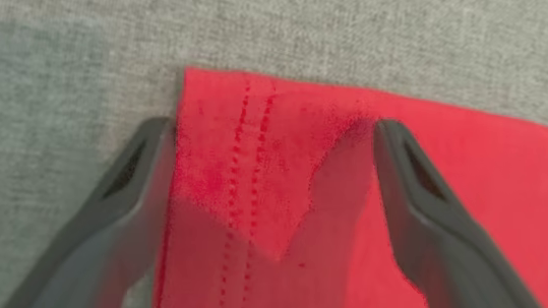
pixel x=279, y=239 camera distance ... 112 mm.
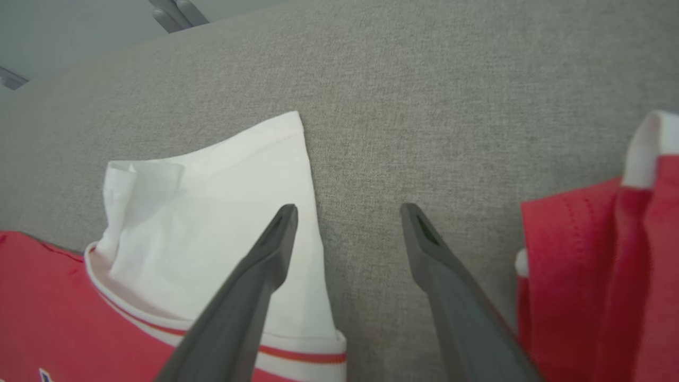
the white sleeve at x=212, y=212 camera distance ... 139 mm.
